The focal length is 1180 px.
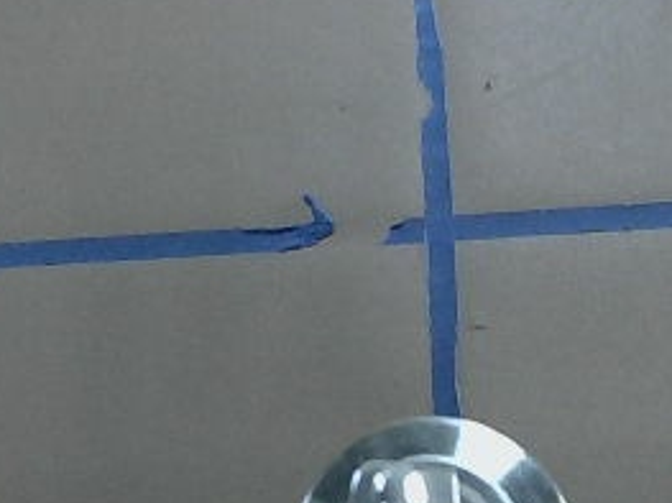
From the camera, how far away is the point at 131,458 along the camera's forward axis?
39.6cm

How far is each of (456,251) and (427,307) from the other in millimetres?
23

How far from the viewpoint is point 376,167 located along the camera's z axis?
43.0cm

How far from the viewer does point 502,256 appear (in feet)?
1.35

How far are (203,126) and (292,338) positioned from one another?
93mm

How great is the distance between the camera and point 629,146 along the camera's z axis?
422 millimetres

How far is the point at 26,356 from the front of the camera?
0.41m

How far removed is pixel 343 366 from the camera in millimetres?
401

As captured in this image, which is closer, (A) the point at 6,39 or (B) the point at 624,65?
(B) the point at 624,65

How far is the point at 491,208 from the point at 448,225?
0.055 ft

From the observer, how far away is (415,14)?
1.493 feet

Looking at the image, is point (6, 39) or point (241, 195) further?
point (6, 39)

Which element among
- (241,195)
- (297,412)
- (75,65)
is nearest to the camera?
(297,412)

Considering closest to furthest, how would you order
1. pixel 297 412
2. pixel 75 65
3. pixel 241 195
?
pixel 297 412, pixel 241 195, pixel 75 65

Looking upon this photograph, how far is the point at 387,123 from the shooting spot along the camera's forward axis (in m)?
0.44

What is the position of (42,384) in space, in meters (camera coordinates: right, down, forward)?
(-0.100, 0.045, 0.410)

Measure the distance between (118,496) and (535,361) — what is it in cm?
14.4

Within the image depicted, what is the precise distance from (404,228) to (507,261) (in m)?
0.04

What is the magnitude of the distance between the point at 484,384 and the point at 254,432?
7.8 cm

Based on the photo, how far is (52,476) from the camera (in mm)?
396

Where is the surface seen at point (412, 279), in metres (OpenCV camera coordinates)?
(0.027, 0.010, 0.410)

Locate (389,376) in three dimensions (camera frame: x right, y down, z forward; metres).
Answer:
(0.018, 0.042, 0.397)
